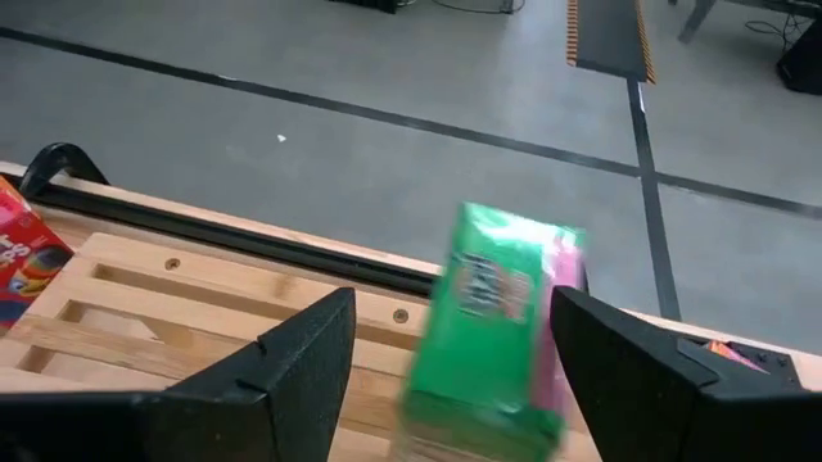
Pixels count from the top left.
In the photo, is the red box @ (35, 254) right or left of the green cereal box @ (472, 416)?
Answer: Left
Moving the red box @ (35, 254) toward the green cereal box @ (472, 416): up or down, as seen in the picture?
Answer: Down
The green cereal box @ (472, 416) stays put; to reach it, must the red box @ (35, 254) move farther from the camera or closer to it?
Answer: Closer
